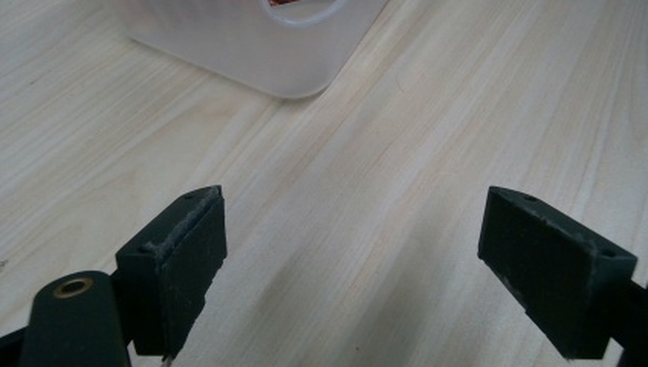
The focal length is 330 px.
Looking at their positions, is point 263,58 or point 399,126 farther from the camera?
point 399,126

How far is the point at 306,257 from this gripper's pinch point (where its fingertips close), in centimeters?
3.4

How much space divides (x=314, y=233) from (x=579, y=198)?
11.6 cm

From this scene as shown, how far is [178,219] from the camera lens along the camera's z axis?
0.250 feet

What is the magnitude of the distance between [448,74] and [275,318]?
148 millimetres

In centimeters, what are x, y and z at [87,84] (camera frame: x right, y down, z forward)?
(-12.8, -5.4, 17.9)

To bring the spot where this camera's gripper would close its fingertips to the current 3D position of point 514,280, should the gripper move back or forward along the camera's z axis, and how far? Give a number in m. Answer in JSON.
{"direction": "back", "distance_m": 0.039}

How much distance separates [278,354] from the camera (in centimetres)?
11.8

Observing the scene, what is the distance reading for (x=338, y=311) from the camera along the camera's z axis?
124mm

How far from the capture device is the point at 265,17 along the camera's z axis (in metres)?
0.116

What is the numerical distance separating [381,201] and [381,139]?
0.105 ft

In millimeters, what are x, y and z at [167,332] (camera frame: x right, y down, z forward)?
(-31, 30, 66)

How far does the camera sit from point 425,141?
15.7 centimetres

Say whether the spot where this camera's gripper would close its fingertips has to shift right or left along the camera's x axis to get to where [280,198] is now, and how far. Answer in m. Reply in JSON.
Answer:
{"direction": "left", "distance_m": 0.029}

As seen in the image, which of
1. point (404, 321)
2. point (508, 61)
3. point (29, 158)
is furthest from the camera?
point (508, 61)

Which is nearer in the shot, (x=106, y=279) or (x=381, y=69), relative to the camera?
(x=106, y=279)

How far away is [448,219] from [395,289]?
0.038 metres

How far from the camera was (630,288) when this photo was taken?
0.055m

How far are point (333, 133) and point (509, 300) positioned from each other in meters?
0.101

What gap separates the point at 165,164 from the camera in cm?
15.5

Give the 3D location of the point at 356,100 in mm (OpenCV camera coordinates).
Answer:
(17, -43, 170)

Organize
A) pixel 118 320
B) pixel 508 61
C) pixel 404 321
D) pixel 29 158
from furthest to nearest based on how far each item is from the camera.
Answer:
pixel 508 61, pixel 29 158, pixel 404 321, pixel 118 320

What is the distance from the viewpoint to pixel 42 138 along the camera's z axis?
16.3 centimetres

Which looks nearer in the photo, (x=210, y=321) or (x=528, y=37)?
(x=210, y=321)

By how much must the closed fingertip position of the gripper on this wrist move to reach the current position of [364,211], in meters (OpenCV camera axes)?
(0.008, 0.005, 0.029)

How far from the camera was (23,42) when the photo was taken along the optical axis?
0.642 feet

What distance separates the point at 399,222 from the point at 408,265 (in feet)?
0.059
